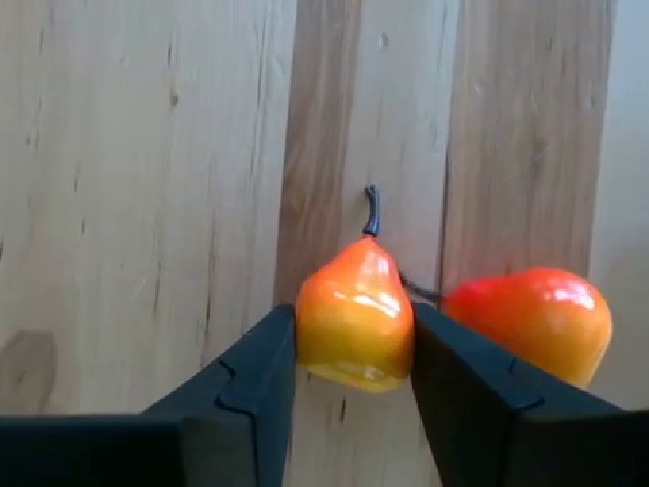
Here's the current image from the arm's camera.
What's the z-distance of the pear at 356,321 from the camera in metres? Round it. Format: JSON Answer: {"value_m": 0.09}
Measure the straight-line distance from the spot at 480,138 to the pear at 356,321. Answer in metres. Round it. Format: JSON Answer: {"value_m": 0.06}
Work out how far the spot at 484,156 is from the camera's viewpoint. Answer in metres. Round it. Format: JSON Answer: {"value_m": 0.12}
